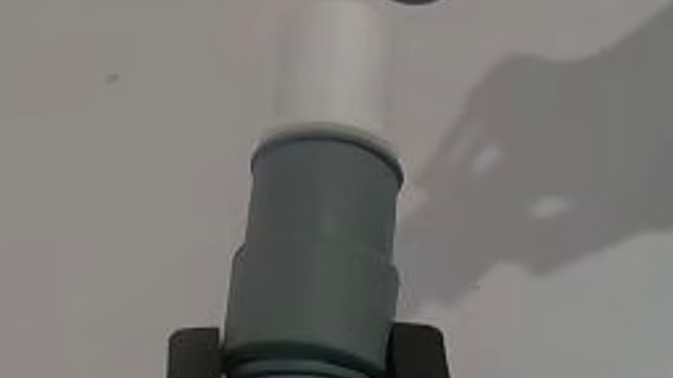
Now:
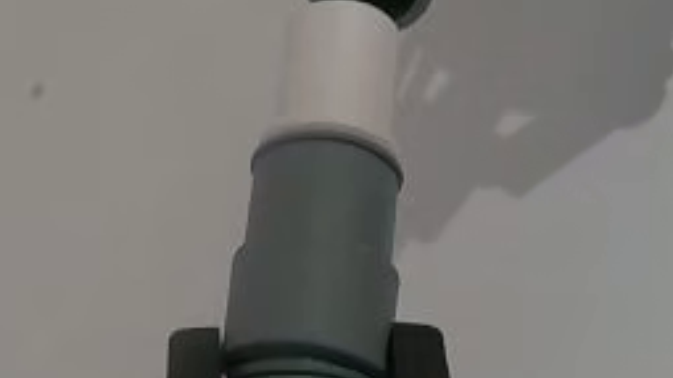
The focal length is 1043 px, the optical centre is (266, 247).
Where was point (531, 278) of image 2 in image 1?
[533, 351]
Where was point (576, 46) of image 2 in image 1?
[624, 149]
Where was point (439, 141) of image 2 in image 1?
[477, 212]
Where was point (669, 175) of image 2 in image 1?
out of view
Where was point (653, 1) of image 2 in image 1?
out of view
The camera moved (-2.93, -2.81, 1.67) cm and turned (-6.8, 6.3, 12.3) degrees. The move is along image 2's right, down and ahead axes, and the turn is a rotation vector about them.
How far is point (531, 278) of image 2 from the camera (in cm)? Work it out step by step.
Match in image 1: (533, 351)
Lens distortion: small
Without the rotation = (533, 351) rotated by (6.8, -6.3, -12.3) degrees = (416, 181)
Disparity in x = 416 - 531 = -115 px
Pixels from centre = 416 - 266 = 150 px
Depth = (focal length * move right - pixels from centre * move ahead) / disparity = (1043 * (-2.93) - 150 * 1.67) / (-115) = (-3055.99 - 250.5) / (-115) = -3306.49 / (-115) = 28.8 cm
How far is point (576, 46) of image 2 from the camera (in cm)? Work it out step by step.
Match in image 1: (624, 149)
Lens distortion: small
Without the rotation = (624, 149) rotated by (6.8, -6.3, -12.3) degrees = (465, -34)
Disparity in x = 465 - 576 = -111 px
Pixels from centre = 465 - 266 = 199 px
Depth = (focal length * move right - pixels from centre * move ahead) / disparity = (1043 * (-2.93) - 199 * 1.67) / (-111) = (-3055.99 - 332.33) / (-111) = -3388.32 / (-111) = 30.5 cm
